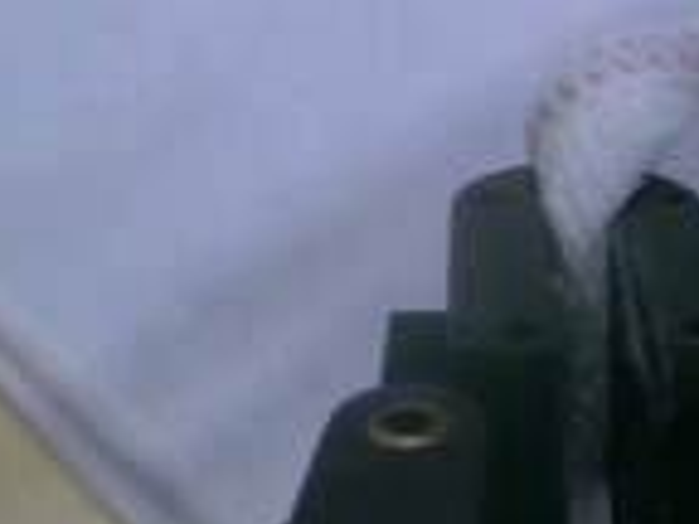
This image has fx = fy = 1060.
1. does the spot at pixel (x=259, y=361) exceed 30 cm in distance from the camera
Yes or no?
No.
2. Which has more distance from the camera: the spot at pixel (x=589, y=366) or the spot at pixel (x=410, y=191)?
I'd go with the spot at pixel (x=410, y=191).
3. Report the depth difference of the spot at pixel (x=26, y=114) with respect to the spot at pixel (x=521, y=511).
The spot at pixel (x=26, y=114) is 16.1 cm farther back.
4. How far away from the viewer does the spot at pixel (x=303, y=317) sit?
Maybe 21.5 cm.
5. What is the distance between the camera and the spot at pixel (x=75, y=439)?
Roughly 19.9 cm.
6. Let me check the distance from the spot at pixel (x=259, y=361) to the spot at pixel (x=410, y=191).
It's about 5.3 cm.
7. Measure how far the spot at pixel (x=75, y=439) and the spot at pixel (x=521, y=511) are from each other.
About 13.6 cm, straight-line.
8. What's the length of the vector from the spot at pixel (x=303, y=317) to the spot at pixel (x=26, y=114)?
Roughly 7.9 cm.
